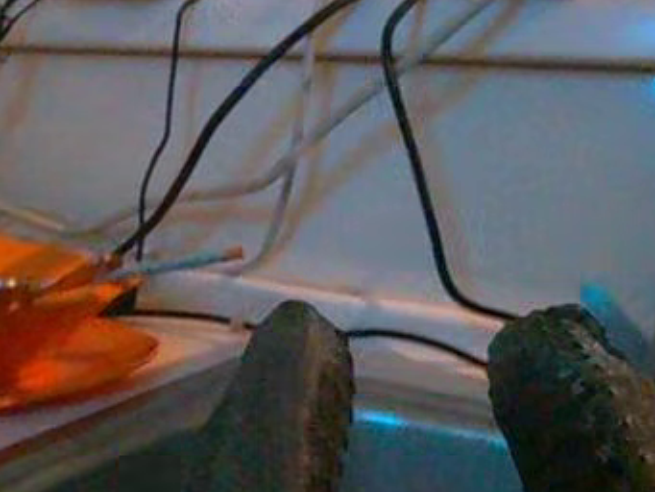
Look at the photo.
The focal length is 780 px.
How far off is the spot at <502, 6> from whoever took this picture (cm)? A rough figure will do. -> Approximately 47 centimeters
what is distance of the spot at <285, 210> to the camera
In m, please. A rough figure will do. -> Approximately 0.57 meters
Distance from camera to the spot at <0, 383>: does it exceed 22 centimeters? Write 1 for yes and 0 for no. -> 1
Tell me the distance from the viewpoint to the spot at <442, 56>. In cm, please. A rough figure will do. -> Approximately 50 centimeters
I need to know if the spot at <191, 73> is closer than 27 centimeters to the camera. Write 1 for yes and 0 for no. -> 0
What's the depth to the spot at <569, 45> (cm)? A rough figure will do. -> Approximately 46 centimeters
